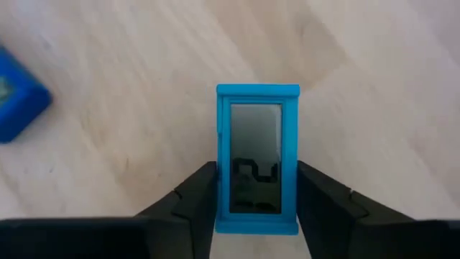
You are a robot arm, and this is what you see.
Q: How much do I need to move up or down, in my own frame, to center the gripper on the blue block at x=24, y=96? In cm, please. Positive means down.
A: -3.2
Q: In the wrist view, how should the gripper be shifted to sit in line with the blue clock at x=257, y=107? In cm, please. Positive means right and down.
A: (0.1, -2.9)
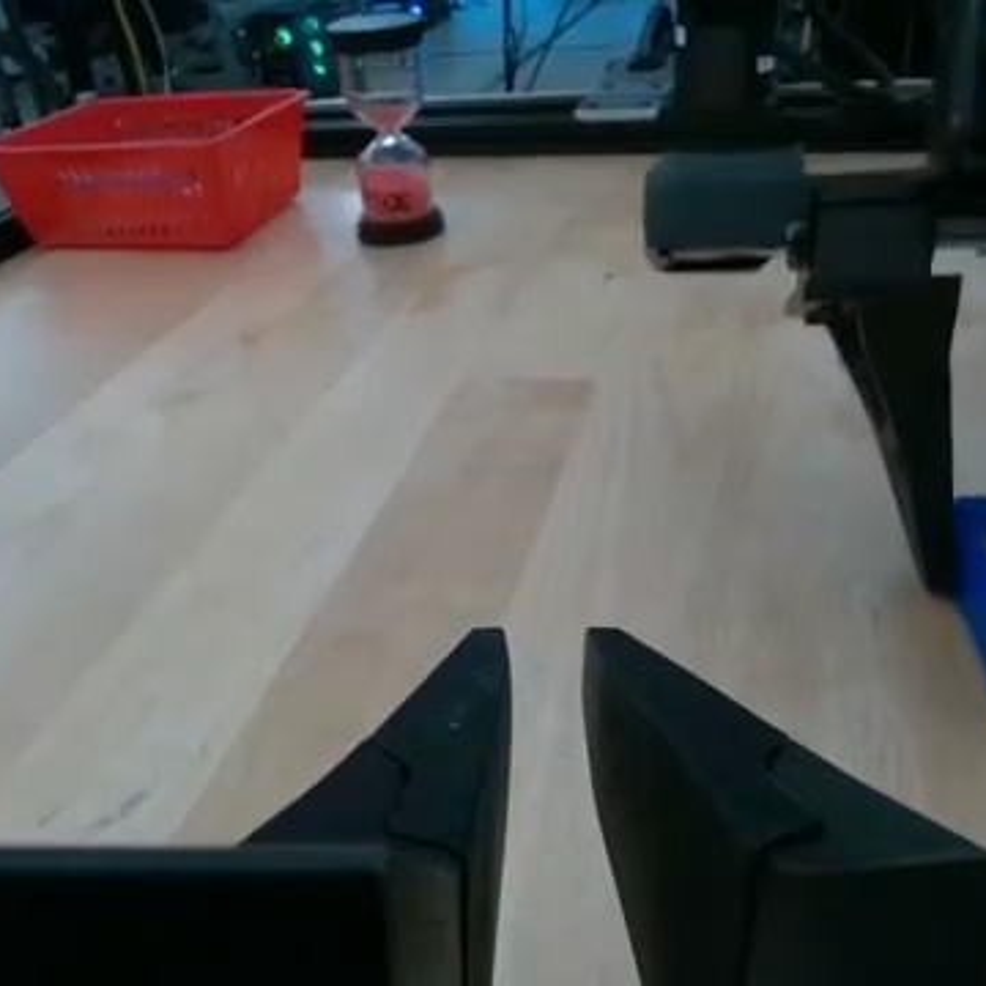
Q: How much do I need to move up or down, in my own frame, to center the gripper on the red basket at x=149, y=168? In cm, please. Count down as positive.
A: -6.2
